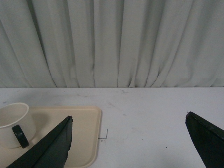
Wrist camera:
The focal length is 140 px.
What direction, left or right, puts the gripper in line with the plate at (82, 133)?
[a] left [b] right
[a] left

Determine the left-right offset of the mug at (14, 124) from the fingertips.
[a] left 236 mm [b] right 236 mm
[a] left 236 mm

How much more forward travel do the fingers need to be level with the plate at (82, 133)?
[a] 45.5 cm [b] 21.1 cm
[b] 21.1 cm

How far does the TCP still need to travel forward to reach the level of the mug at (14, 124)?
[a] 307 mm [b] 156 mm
[b] 156 mm

